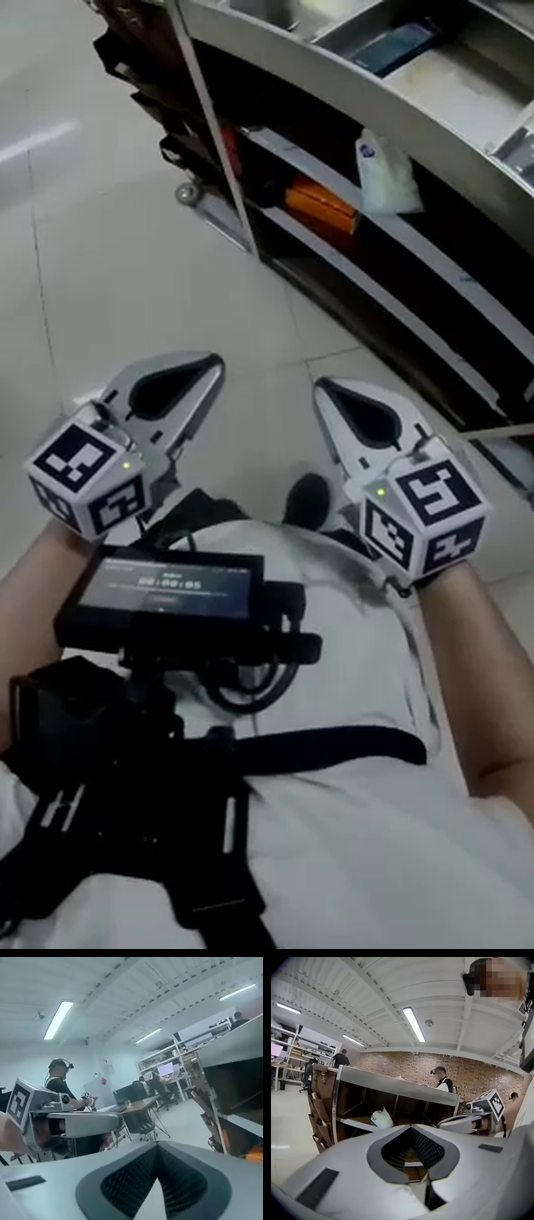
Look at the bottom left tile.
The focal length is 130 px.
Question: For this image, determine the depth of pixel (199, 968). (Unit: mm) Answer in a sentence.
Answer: The camera sees pixel (199, 968) at a depth of 1679 mm.

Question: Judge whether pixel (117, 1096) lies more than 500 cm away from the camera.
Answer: no

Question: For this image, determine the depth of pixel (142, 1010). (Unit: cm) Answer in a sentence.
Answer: Along the camera's viewing axis, pixel (142, 1010) is 301.5 cm out.

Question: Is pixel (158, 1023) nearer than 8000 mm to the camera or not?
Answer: yes

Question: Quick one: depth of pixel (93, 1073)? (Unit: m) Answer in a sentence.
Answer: From the lens, pixel (93, 1073) is about 3.711 m away.

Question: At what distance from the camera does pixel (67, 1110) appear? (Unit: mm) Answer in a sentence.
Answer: In camera coordinates, pixel (67, 1110) has a depth of 223 mm.

